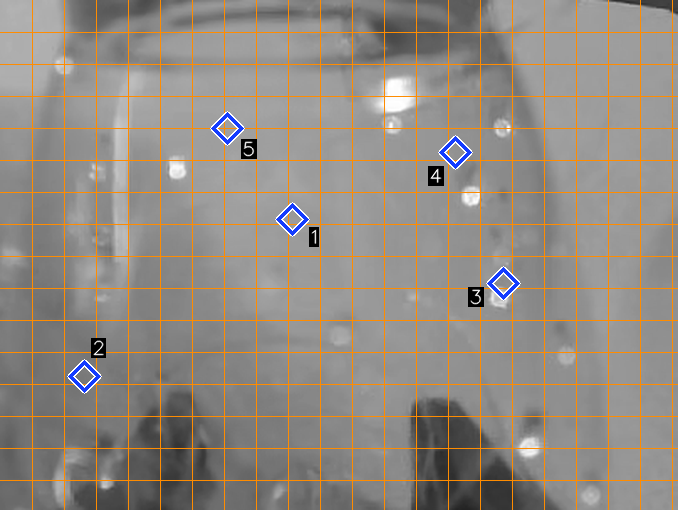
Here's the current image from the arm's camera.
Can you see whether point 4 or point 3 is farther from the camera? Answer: point 4
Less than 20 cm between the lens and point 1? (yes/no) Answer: no
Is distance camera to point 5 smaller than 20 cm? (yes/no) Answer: no
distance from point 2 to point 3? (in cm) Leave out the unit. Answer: 14.1
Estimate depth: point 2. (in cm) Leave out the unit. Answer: 25.8
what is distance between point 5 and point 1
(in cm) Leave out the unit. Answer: 8.0
